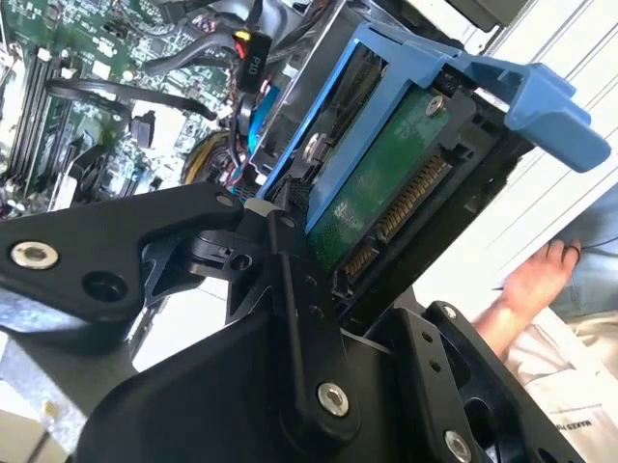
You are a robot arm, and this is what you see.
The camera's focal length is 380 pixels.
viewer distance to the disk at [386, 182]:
10.3cm
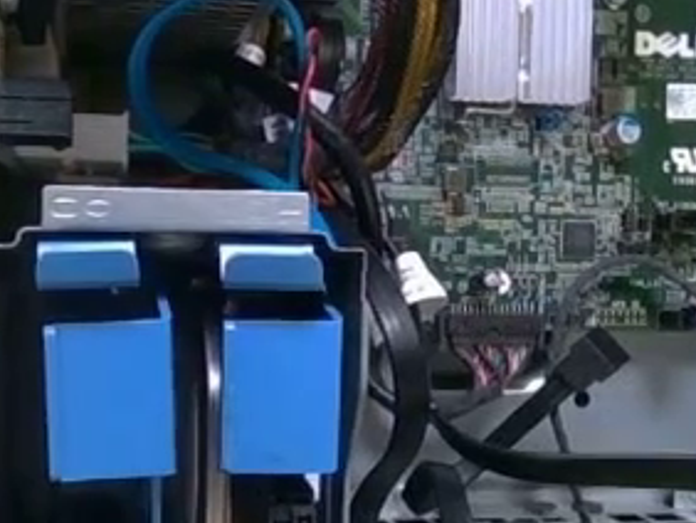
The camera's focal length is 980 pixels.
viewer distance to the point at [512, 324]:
31.6cm
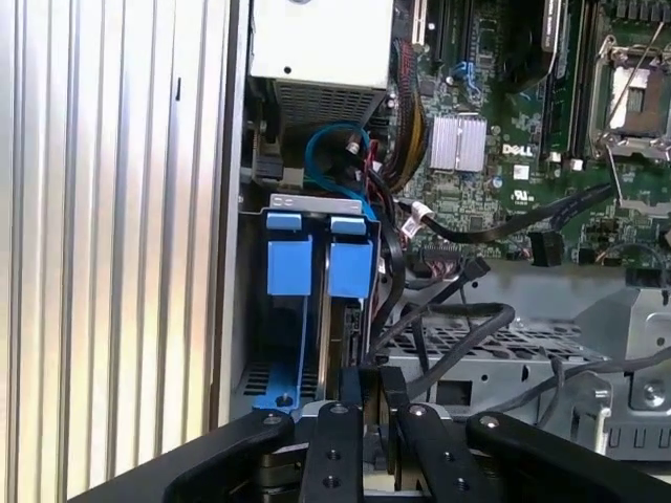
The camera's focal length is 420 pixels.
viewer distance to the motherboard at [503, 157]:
34.4cm
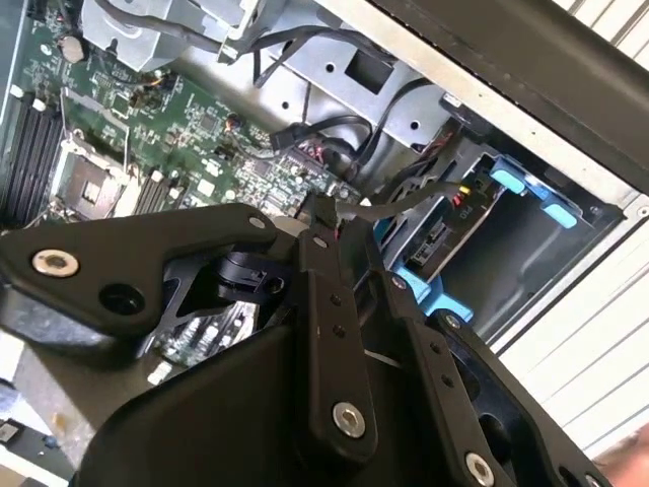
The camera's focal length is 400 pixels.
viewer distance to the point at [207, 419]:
6.1cm
